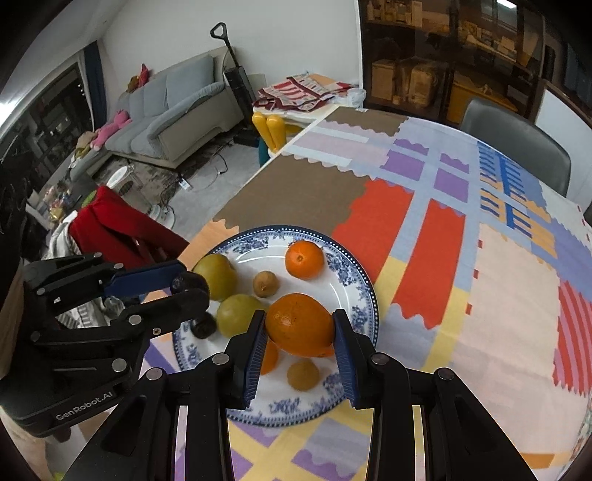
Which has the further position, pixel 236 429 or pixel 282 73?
pixel 282 73

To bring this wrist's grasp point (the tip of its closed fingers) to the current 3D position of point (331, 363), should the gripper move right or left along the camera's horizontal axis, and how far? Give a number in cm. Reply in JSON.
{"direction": "right", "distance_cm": 2.8}

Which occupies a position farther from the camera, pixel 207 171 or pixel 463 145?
pixel 207 171

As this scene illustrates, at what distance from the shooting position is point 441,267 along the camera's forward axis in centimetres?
23.0

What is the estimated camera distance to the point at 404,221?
270 millimetres

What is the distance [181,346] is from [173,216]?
4.817ft

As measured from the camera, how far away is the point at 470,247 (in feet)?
0.775

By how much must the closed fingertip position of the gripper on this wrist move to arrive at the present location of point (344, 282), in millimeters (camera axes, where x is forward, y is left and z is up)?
(101, -45, 9)

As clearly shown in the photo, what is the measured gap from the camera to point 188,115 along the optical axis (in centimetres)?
130.3

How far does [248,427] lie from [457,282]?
0.273 metres

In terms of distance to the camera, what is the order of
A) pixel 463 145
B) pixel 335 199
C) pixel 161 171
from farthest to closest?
pixel 161 171 → pixel 463 145 → pixel 335 199

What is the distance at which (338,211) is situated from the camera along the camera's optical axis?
292mm

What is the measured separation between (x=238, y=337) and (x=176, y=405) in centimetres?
4.2

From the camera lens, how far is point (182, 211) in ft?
4.720

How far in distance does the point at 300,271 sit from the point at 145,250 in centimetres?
32.3

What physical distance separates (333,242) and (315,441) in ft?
0.686

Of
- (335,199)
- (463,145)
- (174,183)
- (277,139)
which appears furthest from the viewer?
(174,183)

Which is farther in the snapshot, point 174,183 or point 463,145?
point 174,183

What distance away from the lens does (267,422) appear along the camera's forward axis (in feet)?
0.529

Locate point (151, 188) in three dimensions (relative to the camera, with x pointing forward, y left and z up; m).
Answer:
(1.695, 1.343, 0.609)

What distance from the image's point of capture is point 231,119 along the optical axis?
1693 millimetres

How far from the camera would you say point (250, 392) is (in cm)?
7.3

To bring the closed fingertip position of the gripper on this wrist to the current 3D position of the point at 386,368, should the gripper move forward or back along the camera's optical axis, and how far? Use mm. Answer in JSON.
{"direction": "back", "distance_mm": 60}

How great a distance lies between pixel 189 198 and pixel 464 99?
1.787 m

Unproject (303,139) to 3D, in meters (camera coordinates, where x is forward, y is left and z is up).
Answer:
(0.399, -0.007, 0.222)

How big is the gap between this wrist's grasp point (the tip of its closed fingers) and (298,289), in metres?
0.109

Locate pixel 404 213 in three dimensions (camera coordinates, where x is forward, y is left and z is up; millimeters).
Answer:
(276, -138, 55)
